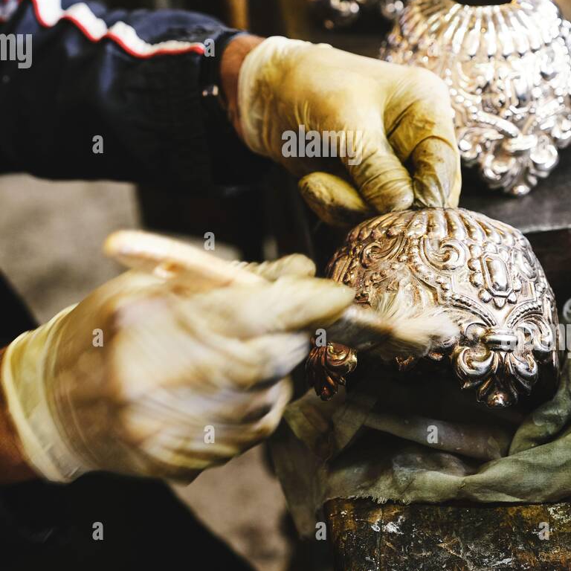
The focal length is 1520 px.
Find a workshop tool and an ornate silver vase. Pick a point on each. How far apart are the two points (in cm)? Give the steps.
Workshop tool: pixel (227, 274), depth ≈ 65.8 cm
Ornate silver vase: pixel (457, 288), depth ≈ 71.9 cm
Difference in the image plane ≈ 10.5 cm
Depth difference = 71.9 − 65.8 = 6.1 cm
Total distance = √(difference in the image plane² + depth difference²) = √(10.5² + 6.1²) = 12.1 cm
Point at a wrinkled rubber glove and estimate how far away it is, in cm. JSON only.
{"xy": [366, 119], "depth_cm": 83.0}
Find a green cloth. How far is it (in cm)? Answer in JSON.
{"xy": [425, 471], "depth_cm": 72.1}
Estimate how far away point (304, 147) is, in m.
0.867
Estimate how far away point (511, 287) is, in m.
0.726
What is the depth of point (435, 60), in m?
0.858
